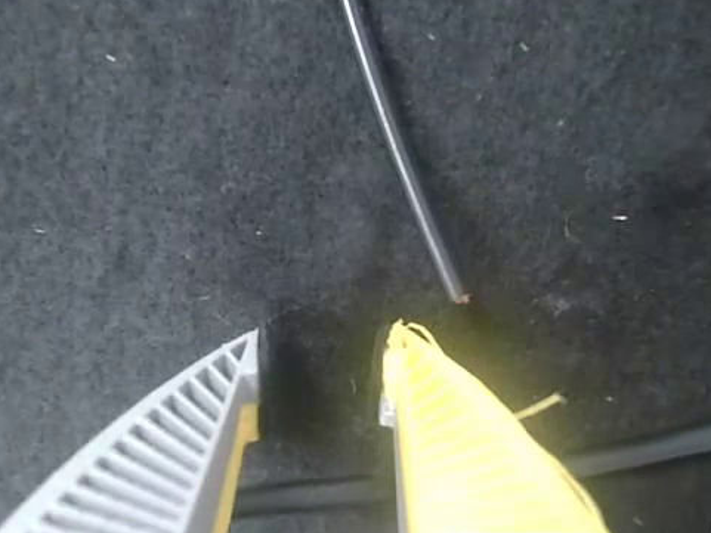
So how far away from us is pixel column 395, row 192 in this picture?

Approximately 12 cm.

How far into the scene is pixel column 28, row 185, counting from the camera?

Approximately 13 cm.

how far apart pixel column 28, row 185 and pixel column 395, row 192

Approximately 7 cm.

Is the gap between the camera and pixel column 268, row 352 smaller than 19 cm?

Yes.

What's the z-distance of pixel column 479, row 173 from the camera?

Approximately 12 cm.

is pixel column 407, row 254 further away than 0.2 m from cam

No.

